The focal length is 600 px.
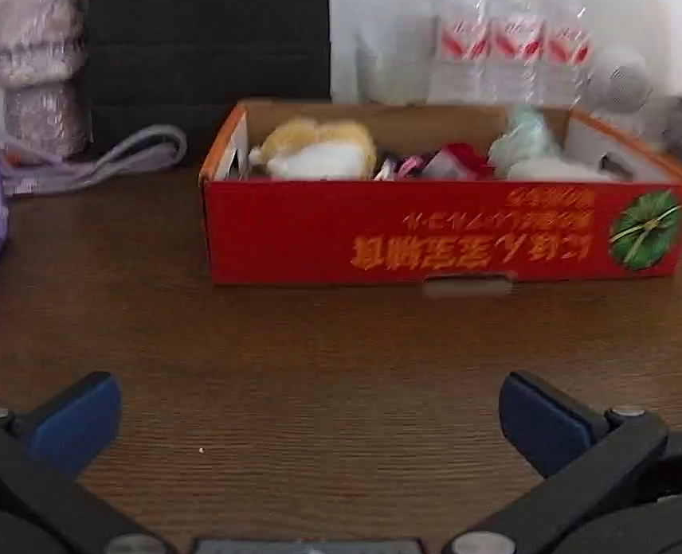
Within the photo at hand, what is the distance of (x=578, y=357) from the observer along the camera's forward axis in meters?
0.298

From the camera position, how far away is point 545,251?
36.0cm

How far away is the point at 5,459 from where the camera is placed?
0.246ft

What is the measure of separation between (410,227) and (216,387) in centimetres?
14.8

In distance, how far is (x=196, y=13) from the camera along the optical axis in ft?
1.719

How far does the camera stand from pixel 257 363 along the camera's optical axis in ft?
0.962

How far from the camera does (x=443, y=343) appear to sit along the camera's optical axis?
31.2 cm

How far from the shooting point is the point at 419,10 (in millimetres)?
625

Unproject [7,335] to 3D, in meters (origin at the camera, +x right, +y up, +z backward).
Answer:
(-0.188, -0.036, -0.300)

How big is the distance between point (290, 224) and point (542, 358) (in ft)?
0.527

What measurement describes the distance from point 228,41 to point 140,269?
272mm

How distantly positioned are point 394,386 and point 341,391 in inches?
1.00

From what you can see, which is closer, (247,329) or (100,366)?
(100,366)

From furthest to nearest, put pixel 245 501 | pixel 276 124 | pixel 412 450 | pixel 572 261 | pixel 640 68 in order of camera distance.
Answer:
pixel 640 68, pixel 276 124, pixel 572 261, pixel 412 450, pixel 245 501

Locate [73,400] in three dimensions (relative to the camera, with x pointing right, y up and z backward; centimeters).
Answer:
(-5.5, -2.6, -11.3)

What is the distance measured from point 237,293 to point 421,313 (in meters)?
0.111

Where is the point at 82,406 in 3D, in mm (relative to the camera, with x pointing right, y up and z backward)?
(-54, -28, -115)

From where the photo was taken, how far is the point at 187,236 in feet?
1.399

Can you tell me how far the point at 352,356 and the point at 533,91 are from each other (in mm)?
456

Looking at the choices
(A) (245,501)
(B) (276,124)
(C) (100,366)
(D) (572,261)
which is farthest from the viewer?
(B) (276,124)

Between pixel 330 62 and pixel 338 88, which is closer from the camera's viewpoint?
pixel 330 62

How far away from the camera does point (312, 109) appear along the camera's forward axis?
529 mm

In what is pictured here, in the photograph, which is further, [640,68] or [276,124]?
[640,68]
